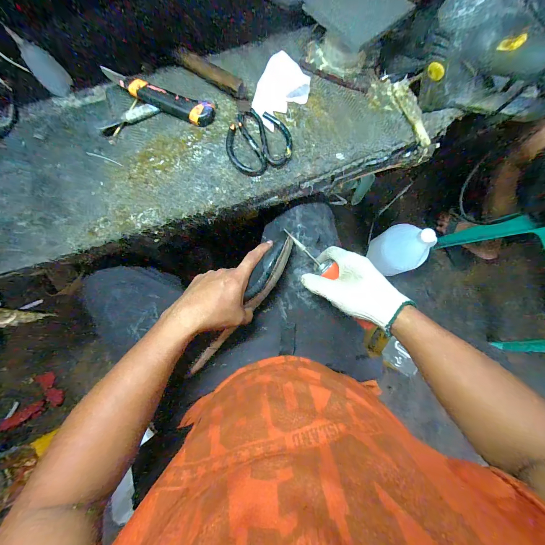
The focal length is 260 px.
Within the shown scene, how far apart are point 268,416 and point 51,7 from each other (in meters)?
0.621

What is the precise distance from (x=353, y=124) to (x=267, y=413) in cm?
45.2

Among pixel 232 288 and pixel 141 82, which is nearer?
pixel 232 288

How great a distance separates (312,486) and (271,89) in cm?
51.3

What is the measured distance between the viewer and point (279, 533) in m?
0.181

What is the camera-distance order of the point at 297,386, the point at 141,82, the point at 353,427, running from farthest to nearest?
the point at 141,82 > the point at 297,386 > the point at 353,427

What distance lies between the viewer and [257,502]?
8.01 inches

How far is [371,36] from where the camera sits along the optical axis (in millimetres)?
414

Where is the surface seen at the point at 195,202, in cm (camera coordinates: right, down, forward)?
(-12.1, -11.1, 40.8)

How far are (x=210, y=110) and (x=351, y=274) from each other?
1.105 feet

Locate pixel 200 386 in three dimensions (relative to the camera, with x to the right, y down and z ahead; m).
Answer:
(-0.117, 0.186, 0.420)

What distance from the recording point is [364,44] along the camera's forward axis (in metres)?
0.418

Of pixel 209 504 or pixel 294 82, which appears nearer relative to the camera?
pixel 209 504

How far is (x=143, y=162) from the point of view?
417mm

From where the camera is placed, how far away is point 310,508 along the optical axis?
0.191 meters

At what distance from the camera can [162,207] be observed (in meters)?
0.408

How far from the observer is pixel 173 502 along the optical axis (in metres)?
0.230

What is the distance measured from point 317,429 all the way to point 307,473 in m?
0.051

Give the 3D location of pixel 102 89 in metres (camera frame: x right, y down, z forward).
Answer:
(-0.297, -0.319, 0.451)

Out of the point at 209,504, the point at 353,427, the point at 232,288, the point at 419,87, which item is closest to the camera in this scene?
the point at 209,504

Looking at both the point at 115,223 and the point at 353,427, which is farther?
the point at 115,223

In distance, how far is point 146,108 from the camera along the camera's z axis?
16.46 inches

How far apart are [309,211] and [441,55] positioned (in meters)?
0.292
